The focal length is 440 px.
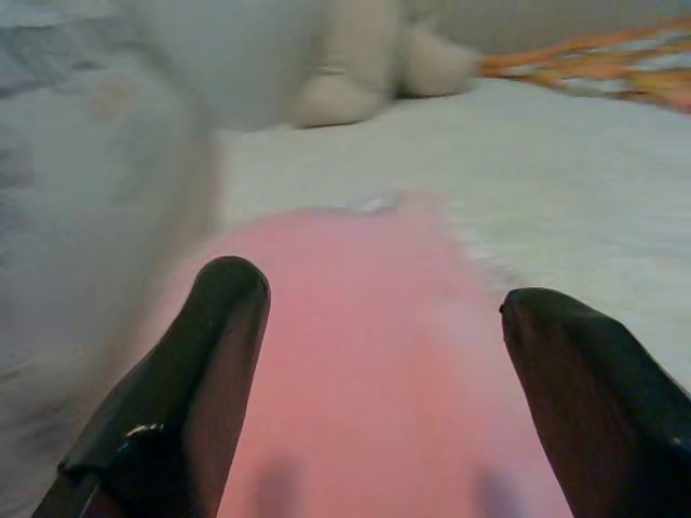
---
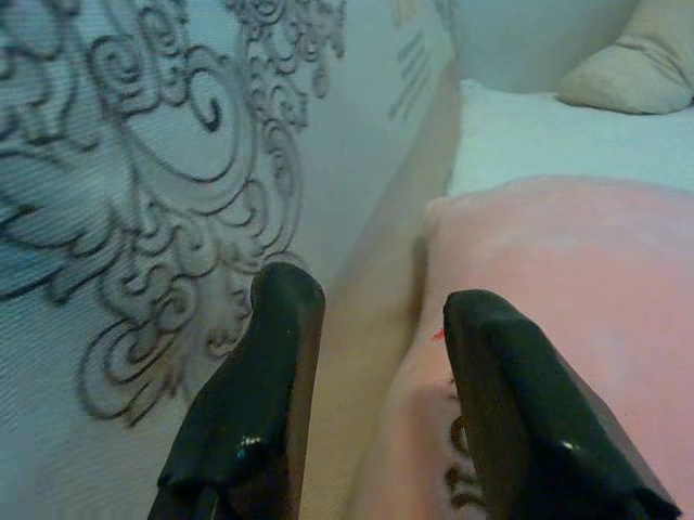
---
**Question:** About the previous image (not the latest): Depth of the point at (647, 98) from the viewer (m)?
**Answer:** 0.903 m

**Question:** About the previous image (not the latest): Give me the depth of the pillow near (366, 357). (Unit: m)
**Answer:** 0.193 m

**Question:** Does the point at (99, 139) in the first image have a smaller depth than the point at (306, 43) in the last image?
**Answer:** no

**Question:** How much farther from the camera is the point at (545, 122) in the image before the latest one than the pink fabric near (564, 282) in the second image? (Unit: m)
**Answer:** 0.732 m

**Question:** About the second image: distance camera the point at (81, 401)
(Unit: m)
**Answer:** 0.105 m

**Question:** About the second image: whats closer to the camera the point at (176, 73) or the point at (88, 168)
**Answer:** the point at (88, 168)

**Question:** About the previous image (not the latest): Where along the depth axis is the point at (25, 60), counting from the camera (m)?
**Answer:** 0.429 m

